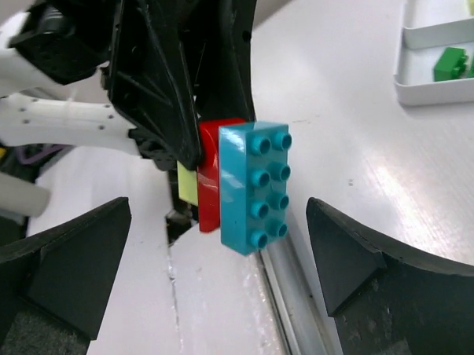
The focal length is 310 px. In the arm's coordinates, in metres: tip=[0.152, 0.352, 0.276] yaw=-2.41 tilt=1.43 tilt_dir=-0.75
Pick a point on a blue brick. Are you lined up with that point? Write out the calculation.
Blue brick: pixel (255, 170)
Spot straight below the gripper: (224, 208)
Error right in the picture ≈ 0.021 m
Error up in the picture ≈ 0.012 m
Picture right, in the arm's axes = (cos(yaw), sin(yaw)) = (cos(-2.41), sin(-2.41)) = (-0.744, -0.668)
Picture up, in the arm's axes = (-sin(yaw), cos(yaw)) = (0.668, -0.744)
Move = error right × picture right + error up × picture up = 0.021 × (-0.744, -0.668) + 0.012 × (0.668, -0.744) = (-0.008, -0.023) m
Goal = tip + move = (0.152, 0.352) + (-0.008, -0.023) = (0.144, 0.329) m
Distance to move = √((-0.008)² + (-0.023)²) = 0.024 m
Lined up (within 0.02 m)? 0.024 ≥ 0.02, so no
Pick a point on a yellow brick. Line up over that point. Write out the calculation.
Yellow brick: pixel (188, 187)
Spot straight below the gripper: (224, 208)
Error right in the picture ≈ -0.027 m
Error up in the picture ≈ 0.020 m
Picture right, in the arm's axes = (cos(yaw), sin(yaw)) = (cos(-2.41), sin(-2.41)) = (-0.744, -0.668)
Picture up, in the arm's axes = (-sin(yaw), cos(yaw)) = (0.668, -0.744)
Move = error right × picture right + error up × picture up = -0.027 × (-0.744, -0.668) + 0.020 × (0.668, -0.744) = (0.033, 0.003) m
Goal = tip + move = (0.152, 0.352) + (0.033, 0.003) = (0.185, 0.355) m
Distance to move = √(0.033² + 0.003²) = 0.033 m
Lined up before the move (within 0.02 m)? 0.033 ≥ 0.02, so no
